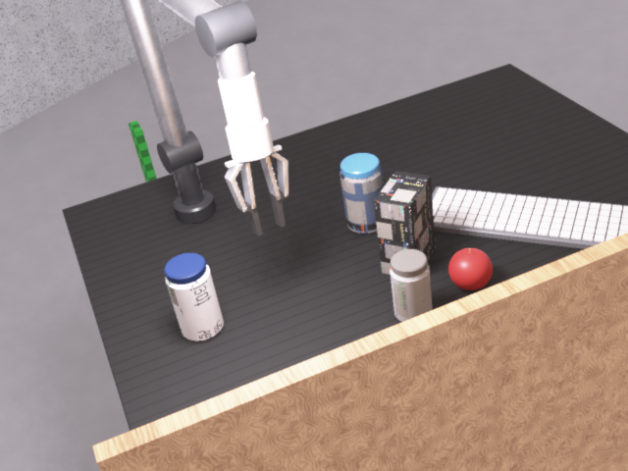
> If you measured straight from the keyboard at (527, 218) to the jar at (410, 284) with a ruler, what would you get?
0.34 metres
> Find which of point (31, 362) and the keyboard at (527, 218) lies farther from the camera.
point (31, 362)
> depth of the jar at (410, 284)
1.28 metres
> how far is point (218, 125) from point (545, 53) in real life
1.63 metres
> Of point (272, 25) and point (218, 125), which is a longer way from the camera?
point (272, 25)
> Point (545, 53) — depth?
4.04 metres
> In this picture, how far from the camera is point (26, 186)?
3.68 metres
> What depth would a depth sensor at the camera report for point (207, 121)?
3.95 metres
